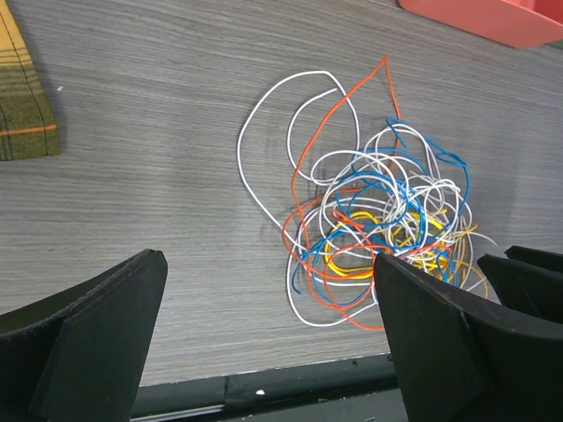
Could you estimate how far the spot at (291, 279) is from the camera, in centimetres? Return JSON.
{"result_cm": 32.0}
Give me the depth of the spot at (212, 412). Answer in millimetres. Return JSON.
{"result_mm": 320}
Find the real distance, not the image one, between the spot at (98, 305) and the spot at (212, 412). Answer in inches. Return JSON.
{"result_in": 10.9}
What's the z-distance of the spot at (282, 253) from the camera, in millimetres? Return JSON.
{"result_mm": 313}
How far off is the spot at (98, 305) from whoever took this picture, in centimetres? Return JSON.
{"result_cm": 9.1}
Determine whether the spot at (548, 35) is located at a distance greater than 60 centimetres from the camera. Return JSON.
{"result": false}
